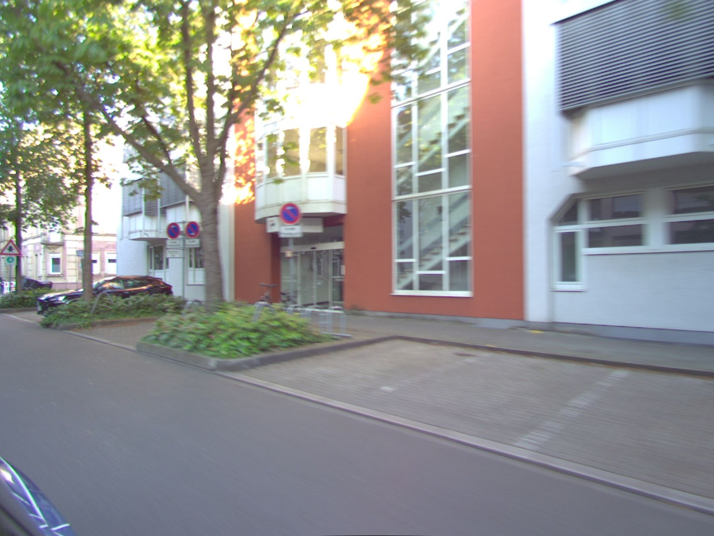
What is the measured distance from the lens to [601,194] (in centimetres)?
954

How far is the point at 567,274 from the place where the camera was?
10386 millimetres

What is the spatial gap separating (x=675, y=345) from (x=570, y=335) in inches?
76.9

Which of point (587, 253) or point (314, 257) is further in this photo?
point (314, 257)

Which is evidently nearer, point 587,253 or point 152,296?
point 587,253

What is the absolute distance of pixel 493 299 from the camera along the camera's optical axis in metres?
11.2

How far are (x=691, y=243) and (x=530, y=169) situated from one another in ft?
11.7

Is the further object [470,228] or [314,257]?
[314,257]

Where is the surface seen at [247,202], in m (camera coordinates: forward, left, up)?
(19.08, 4.62, 2.70)

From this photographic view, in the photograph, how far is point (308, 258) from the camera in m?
19.3

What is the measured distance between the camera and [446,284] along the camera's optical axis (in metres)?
12.3

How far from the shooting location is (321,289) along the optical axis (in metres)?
19.9

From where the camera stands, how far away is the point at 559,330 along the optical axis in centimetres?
1008

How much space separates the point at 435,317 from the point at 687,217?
20.6 ft

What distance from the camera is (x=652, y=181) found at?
8.64 metres

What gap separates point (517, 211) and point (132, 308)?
12.6 meters

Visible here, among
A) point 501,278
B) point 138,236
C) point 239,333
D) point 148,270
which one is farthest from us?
point 148,270

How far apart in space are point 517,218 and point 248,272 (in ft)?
39.0

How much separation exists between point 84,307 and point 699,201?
647 inches

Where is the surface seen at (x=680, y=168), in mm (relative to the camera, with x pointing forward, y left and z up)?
(8304, -6243, 1866)

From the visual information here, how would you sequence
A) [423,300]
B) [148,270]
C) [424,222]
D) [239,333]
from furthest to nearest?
[148,270] → [424,222] → [423,300] → [239,333]

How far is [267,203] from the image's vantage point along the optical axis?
15730mm

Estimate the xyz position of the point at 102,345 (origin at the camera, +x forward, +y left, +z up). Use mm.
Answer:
(10472, 5810, -1717)
